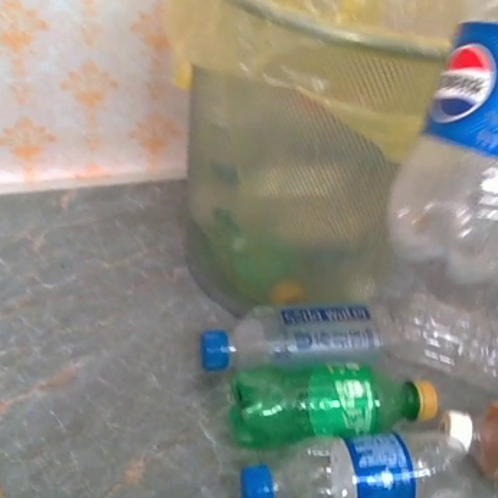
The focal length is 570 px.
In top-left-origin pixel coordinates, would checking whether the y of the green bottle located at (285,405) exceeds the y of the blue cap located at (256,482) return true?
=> no
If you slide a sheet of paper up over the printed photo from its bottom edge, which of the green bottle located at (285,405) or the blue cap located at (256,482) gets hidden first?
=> the blue cap
